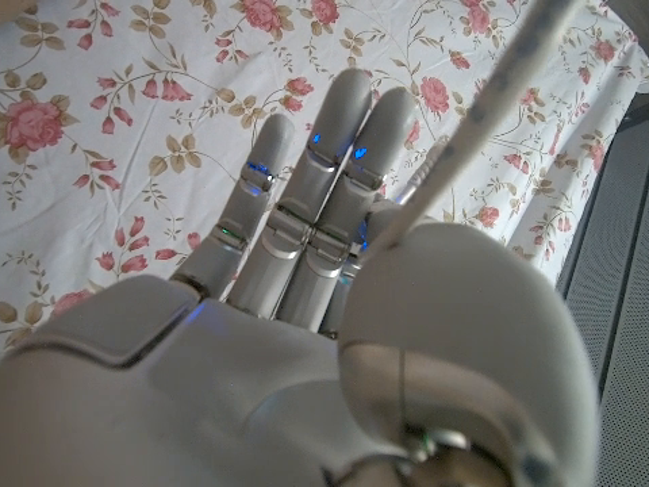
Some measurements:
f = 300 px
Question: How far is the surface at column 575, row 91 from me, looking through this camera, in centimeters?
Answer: ~69.6 centimeters

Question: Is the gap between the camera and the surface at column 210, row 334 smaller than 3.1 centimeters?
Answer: No

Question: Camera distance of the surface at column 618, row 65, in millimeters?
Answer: ~784 millimeters

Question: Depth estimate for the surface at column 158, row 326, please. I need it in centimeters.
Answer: ~6.3 centimeters

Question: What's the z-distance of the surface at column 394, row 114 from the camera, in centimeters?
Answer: ~10.9 centimeters

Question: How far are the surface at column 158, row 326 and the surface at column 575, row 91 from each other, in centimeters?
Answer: ~91.0 centimeters

